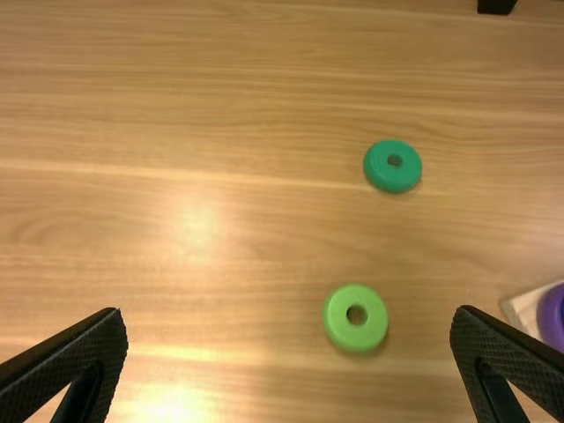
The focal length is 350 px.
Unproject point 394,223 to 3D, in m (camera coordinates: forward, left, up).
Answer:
(0.330, -0.104, -0.013)

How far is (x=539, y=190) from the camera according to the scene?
354 mm

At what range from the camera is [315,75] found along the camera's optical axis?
0.41 meters

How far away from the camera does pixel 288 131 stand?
372 mm

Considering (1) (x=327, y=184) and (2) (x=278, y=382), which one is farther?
(1) (x=327, y=184)

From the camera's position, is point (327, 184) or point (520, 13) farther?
point (520, 13)

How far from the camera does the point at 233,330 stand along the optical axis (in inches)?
11.00

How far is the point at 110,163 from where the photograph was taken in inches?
13.55

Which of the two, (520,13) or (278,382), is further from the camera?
(520,13)

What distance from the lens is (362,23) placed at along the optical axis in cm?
46.0

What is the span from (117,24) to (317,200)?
0.35m

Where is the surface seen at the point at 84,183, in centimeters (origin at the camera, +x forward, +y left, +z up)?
(33.3, 19.5, 2.5)

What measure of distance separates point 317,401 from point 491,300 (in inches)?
6.89

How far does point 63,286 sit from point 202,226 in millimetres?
126

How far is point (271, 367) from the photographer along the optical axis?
269 millimetres

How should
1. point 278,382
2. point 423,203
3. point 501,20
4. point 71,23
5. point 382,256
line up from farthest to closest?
point 501,20
point 71,23
point 423,203
point 382,256
point 278,382

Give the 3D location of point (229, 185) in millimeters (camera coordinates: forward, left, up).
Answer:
(340, 55, 24)

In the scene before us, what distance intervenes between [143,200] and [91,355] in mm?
280

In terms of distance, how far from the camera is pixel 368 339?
263 millimetres

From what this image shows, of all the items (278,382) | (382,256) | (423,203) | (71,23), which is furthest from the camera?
(71,23)

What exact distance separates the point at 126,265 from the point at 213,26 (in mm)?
323

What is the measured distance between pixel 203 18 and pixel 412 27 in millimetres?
280

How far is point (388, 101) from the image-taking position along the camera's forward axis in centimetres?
39.9
